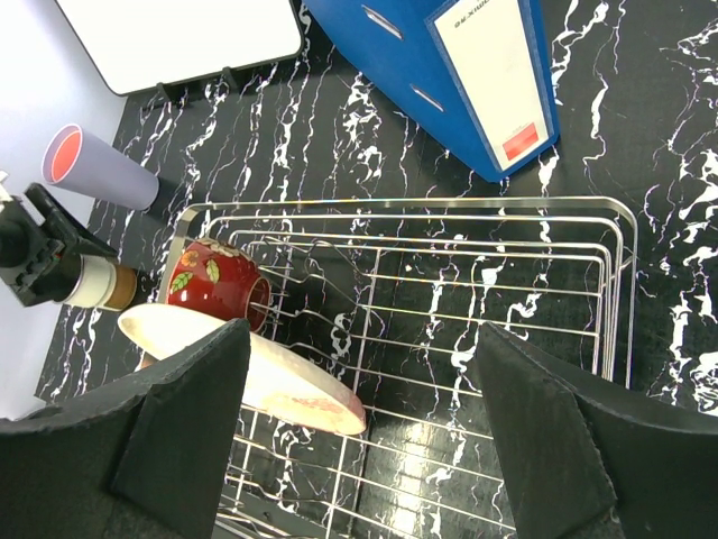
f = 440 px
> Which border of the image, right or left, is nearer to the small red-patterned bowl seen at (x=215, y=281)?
left
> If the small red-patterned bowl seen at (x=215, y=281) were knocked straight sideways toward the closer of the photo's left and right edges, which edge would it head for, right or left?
left
